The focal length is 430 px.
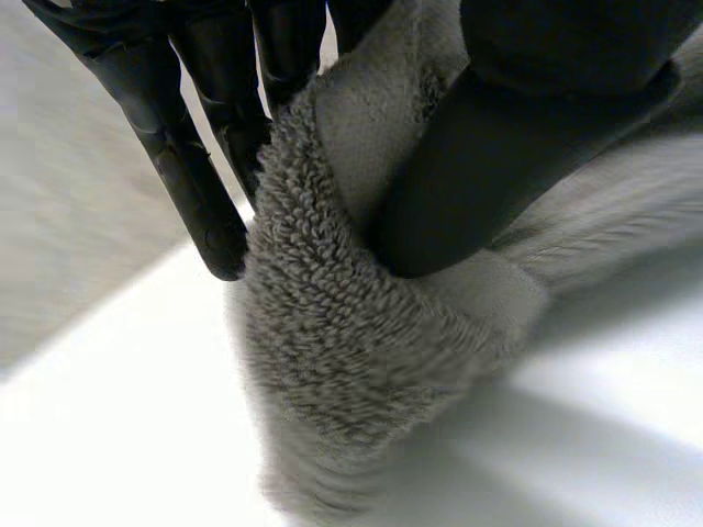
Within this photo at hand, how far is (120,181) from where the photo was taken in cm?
62.4

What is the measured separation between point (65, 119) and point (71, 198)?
107 millimetres

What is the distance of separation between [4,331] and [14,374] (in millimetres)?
60

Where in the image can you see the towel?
[361, 361]

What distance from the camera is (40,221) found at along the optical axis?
0.57m

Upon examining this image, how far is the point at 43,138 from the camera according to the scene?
22.42 inches

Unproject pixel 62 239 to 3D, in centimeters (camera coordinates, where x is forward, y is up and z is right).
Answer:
(58.9, 3.8, -40.0)

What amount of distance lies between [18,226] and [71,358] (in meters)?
0.20

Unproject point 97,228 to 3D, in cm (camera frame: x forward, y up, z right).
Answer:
(61.2, 5.5, -36.5)

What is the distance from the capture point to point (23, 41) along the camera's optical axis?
0.55 meters

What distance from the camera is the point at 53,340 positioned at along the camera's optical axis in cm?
58.9

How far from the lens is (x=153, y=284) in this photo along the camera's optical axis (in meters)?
0.58

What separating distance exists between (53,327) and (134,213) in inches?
7.57

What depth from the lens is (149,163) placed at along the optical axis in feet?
2.12

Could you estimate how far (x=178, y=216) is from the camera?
2.209ft
